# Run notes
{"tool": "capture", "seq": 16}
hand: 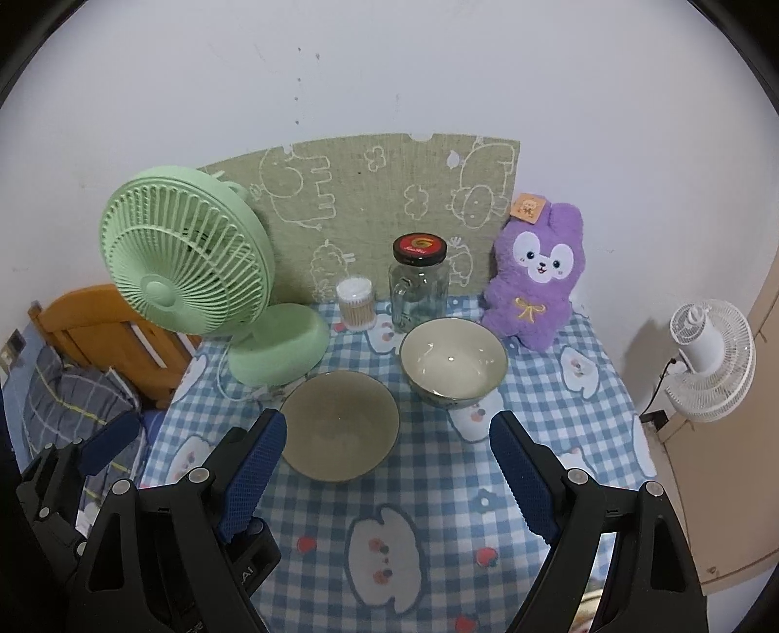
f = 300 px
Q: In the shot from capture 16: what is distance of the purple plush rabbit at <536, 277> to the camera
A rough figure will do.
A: approx. 37 cm
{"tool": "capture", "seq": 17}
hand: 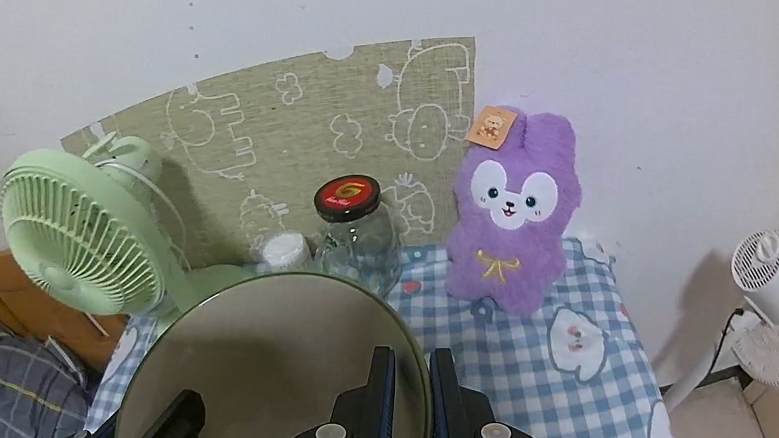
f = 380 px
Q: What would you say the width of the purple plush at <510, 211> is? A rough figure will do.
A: approx. 12 cm
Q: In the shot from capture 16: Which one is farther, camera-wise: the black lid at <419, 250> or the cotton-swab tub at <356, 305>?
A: the cotton-swab tub
